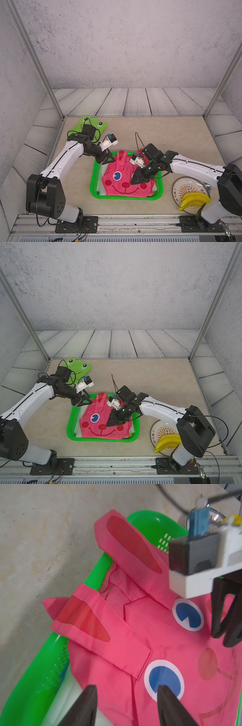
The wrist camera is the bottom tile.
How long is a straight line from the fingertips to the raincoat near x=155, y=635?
Measured from the fingertips, the raincoat near x=155, y=635 is 4.0 inches away.

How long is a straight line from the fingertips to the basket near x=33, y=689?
Measured from the fingertips, the basket near x=33, y=689 is 4.0 inches away.

